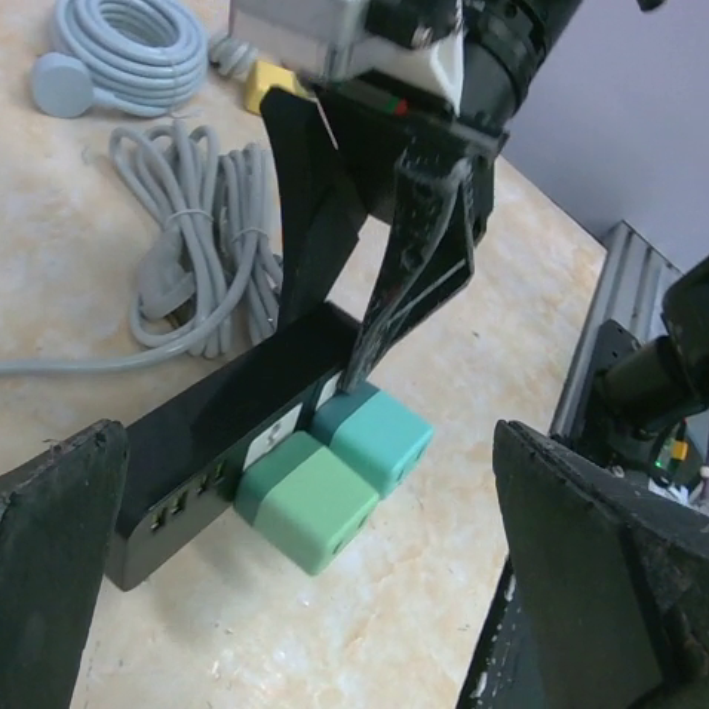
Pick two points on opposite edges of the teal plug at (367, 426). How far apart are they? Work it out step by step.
Real size ≈ 4.7 cm
Edges: (334, 396), (413, 468)
Size in pixels = √((413 - 334)² + (468 - 396)²) = 107 px
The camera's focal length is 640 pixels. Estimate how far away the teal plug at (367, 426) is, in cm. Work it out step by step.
Depth = focal length · real size / size in pixels = 640 · 4.7 / 107 = 28.1 cm
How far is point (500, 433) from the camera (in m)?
0.14
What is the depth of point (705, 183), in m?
0.69
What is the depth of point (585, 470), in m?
0.11
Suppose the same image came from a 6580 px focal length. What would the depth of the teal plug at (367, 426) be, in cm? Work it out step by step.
Depth = focal length · real size / size in pixels = 6580 · 4.7 / 107 = 289.0 cm
